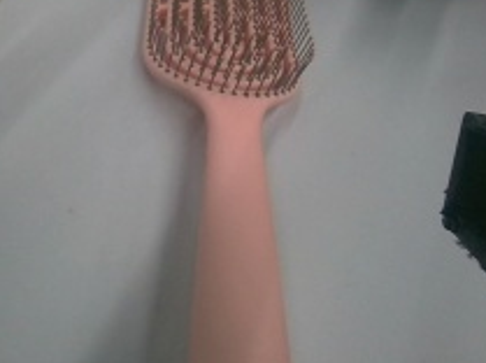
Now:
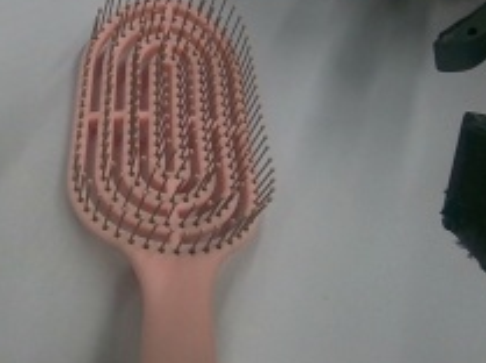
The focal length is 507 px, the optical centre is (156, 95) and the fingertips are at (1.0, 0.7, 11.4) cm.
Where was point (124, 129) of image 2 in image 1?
[189, 15]
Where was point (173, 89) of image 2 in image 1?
out of view
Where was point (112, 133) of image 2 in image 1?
[180, 18]
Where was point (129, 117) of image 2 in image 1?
[193, 7]
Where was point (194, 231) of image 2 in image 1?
[246, 84]
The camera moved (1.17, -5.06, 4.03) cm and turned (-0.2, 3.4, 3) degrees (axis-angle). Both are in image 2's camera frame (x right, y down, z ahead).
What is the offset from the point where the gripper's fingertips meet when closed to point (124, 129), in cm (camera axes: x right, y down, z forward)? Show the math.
In image 1: (189, 15)
Lens distortion: small
Corrected for the turn = (189, 15) rotated by (0.2, -3.4, -3) degrees = (155, 13)
Disparity in y = 13 - 129 = -116 px
Pixels from centre = 13 - 95 = -82 px
Depth = (focal length * move down - pixels from centre * move ahead) / disparity = (507 * (-5.06) - (-82) * 4.03) / (-116) = (-2565.42 - (-330.46)) / (-116) = -2234.96 / (-116) = 19.3 cm
Right of the camera = (x - centre x) * depth / focal length = (124 - 156) * 19.3 / 507 = -1.2 cm
Down from the camera = (y - centre y) * depth / focal length = (129 - 95) * 19.3 / 507 = 1.3 cm
From the fingertips = (right, down, depth) - fingertips = (-1.2, 1.3, 19.3) - (1.0, 0.7, 11.4) = (-2.2, 0.6, 7.9) cm
If I closed now, would that point be between the fingertips? no
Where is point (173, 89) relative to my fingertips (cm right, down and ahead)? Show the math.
In image 1: out of view, so can't triangulate
Depth by eye ~ 20.7 cm
Right of the camera = (x - centre x) * depth / focal length = (173 - 156) * 20.7 / 507 = 0.7 cm
Down from the camera = (y - centre y) * depth / focal length = (89 - 95) * 20.7 / 507 = -0.2 cm
From the fingertips = (right, down, depth) - fingertips = (0.7, -0.2, 20.7) - (1.0, 0.7, 11.4) = (-0.3, -0.9, 9.3) cm
If I closed now, would that point be between the fingertips? no
